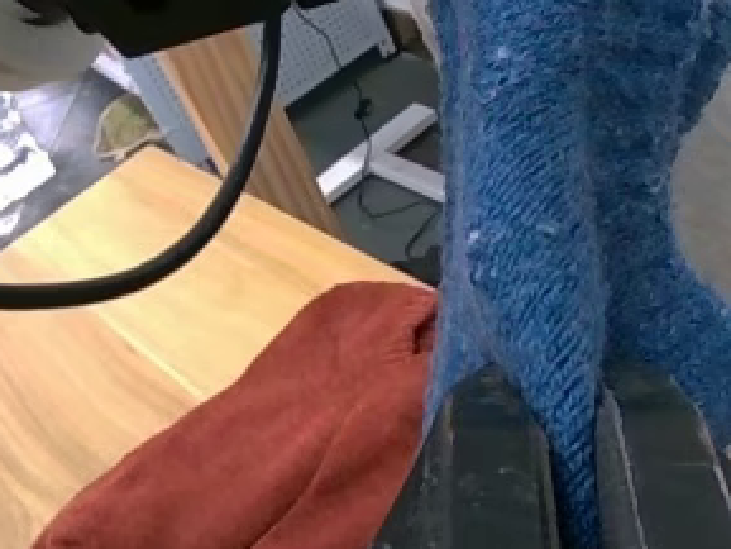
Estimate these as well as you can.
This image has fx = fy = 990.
How far is it from the surface at column 706, row 375 over to the surface at column 142, row 312?
About 42.5 centimeters

Estimate the distance from the camera to the surface at column 142, row 312.
About 50.2 centimeters

The surface at column 183, row 337 and the surface at column 706, row 375: which one is nearer to the camera?
The surface at column 706, row 375

What is the distance between the camera and the surface at column 383, row 451?
About 35.7 centimeters

From where the camera stands, is the surface at column 684, row 54 or the surface at column 575, row 514 closer?
The surface at column 575, row 514

Report the depth value at the surface at column 628, row 36.
About 9.6 centimeters

How far apart, point to point, are the surface at column 383, row 451 and the surface at column 183, row 337?
About 15.2 centimeters

